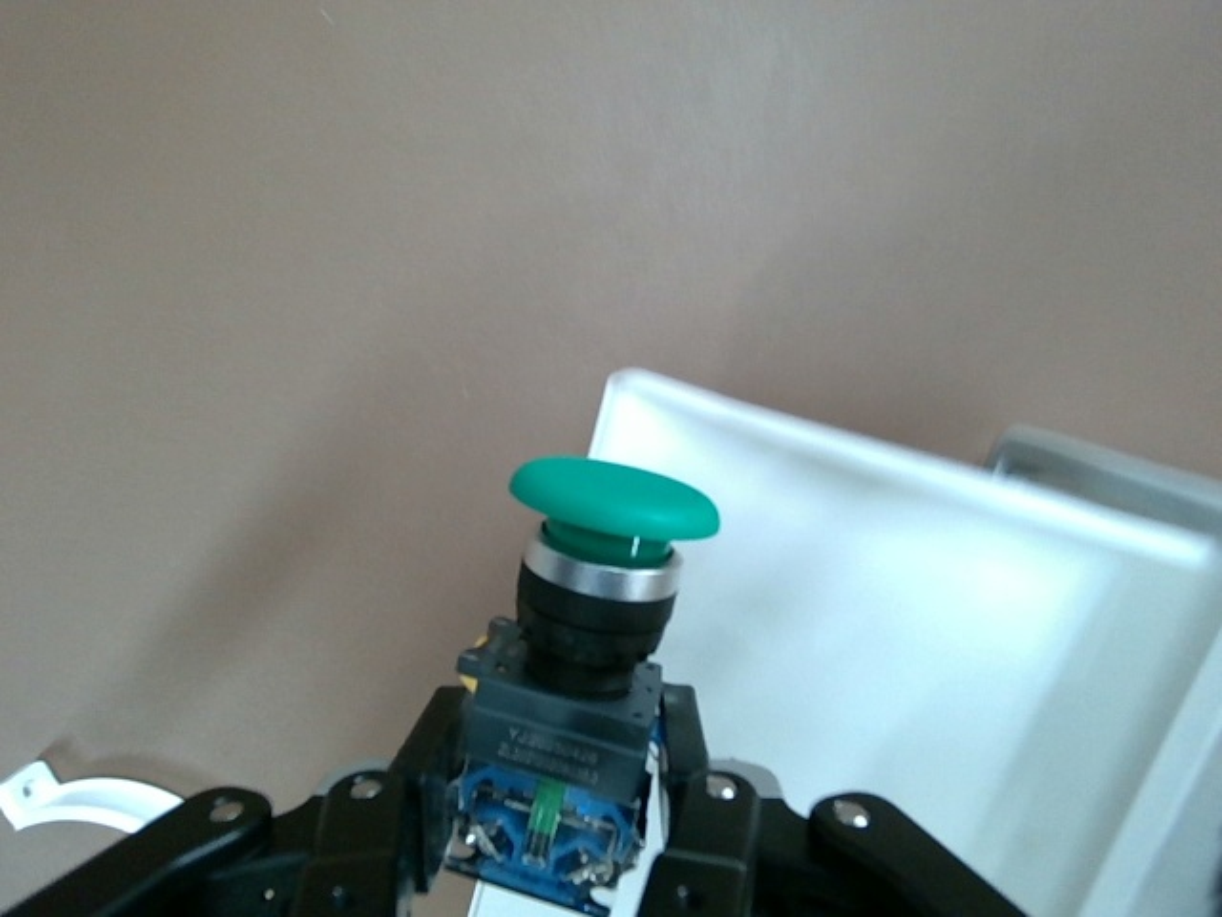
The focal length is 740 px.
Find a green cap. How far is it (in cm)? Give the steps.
Pixel: (611, 493)
Edges: (515, 497), (715, 531)
Size in the image = √((715 − 515)² + (531 − 497)²) = 203 px
Actual size ≈ 3.8 cm
Distance from the camera = focal length × actual size ÷ size in the image = 740 × 3.8 ÷ 203 = 13.9 cm
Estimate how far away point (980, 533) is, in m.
0.28
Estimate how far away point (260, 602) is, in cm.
36.7
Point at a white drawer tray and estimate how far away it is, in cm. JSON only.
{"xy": [917, 633], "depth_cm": 29.1}
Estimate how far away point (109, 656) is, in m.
0.38
